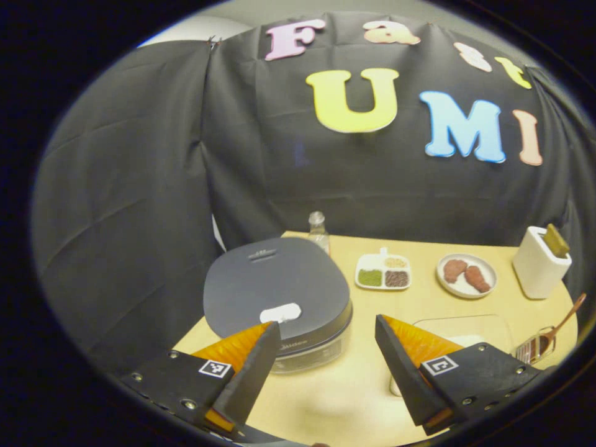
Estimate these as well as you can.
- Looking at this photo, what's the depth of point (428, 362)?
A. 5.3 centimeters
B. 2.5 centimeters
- A. 5.3 centimeters
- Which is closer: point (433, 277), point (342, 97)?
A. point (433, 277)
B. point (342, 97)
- A. point (433, 277)
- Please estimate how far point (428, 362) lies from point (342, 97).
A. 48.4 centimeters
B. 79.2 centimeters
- B. 79.2 centimeters
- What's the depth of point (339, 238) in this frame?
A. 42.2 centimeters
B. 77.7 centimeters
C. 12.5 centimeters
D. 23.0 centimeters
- B. 77.7 centimeters
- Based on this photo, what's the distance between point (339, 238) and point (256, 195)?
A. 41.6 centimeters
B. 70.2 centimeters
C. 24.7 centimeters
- A. 41.6 centimeters
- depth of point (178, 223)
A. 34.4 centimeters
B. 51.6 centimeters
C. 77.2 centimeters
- C. 77.2 centimeters
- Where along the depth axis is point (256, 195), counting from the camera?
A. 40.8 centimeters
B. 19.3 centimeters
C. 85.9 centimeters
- C. 85.9 centimeters
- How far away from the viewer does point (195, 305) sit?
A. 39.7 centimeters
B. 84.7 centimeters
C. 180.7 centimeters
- B. 84.7 centimeters
